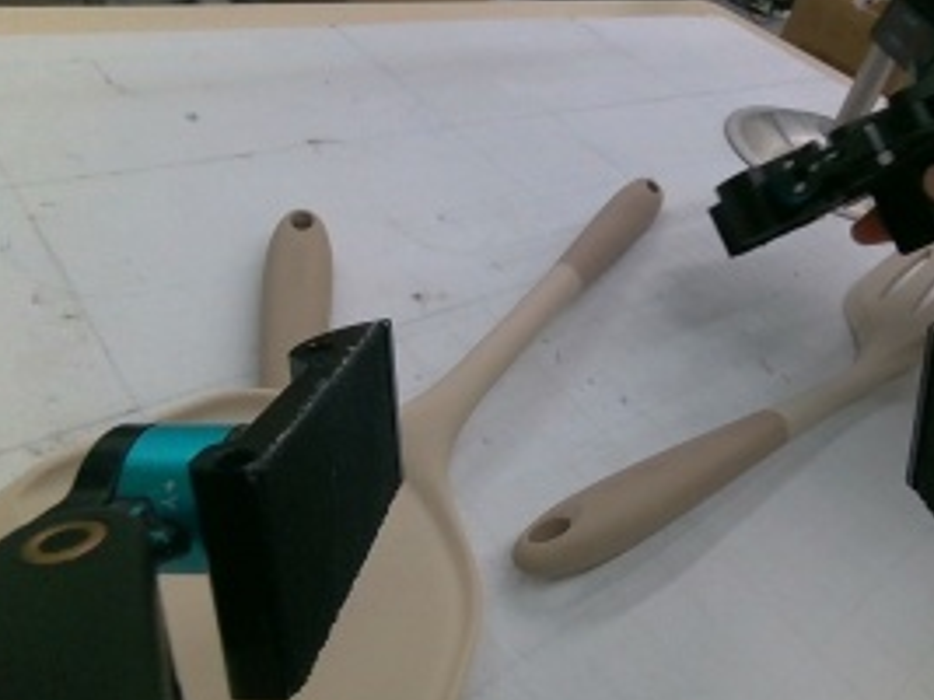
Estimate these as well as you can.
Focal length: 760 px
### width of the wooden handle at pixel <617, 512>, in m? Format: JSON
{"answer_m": 0.019}

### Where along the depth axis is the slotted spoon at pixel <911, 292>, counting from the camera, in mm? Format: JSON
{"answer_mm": 361}

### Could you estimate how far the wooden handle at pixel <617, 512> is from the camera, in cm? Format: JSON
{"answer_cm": 22.2}

